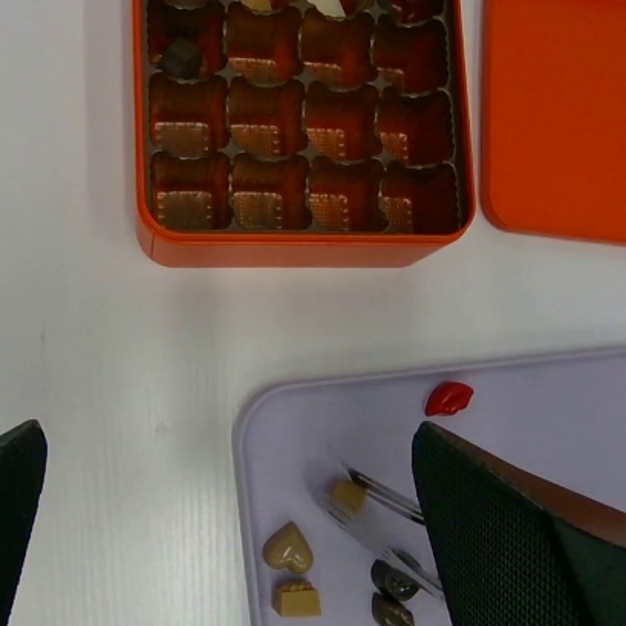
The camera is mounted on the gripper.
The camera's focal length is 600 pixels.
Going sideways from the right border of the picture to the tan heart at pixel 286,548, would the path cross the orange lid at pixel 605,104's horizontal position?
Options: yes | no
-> yes
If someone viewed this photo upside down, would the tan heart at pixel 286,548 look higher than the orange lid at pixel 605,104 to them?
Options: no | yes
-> yes
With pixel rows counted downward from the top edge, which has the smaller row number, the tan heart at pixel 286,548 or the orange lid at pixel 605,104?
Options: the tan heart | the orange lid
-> the orange lid
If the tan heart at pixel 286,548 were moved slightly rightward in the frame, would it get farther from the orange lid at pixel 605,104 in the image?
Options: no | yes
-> no
